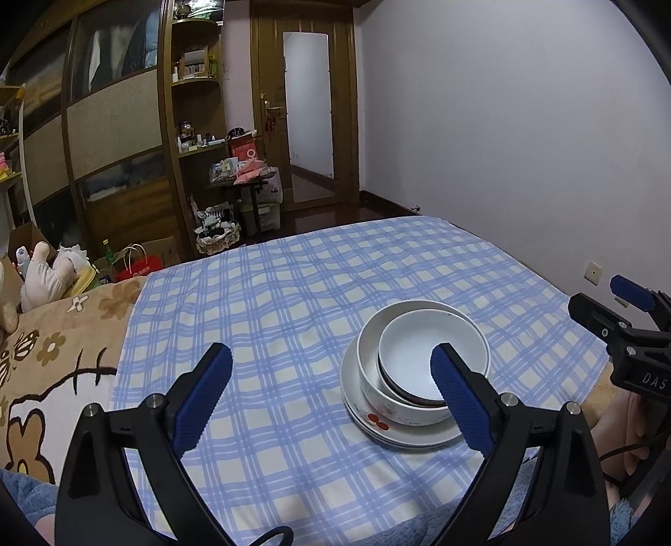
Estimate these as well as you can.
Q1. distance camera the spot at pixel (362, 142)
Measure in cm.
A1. 221.6

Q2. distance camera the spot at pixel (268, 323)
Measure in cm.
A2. 40.1

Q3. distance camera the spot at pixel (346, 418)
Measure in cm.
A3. 25.9

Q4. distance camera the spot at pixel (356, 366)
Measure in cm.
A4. 30.1

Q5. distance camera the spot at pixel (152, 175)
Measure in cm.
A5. 117.2

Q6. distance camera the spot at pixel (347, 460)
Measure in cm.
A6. 21.7

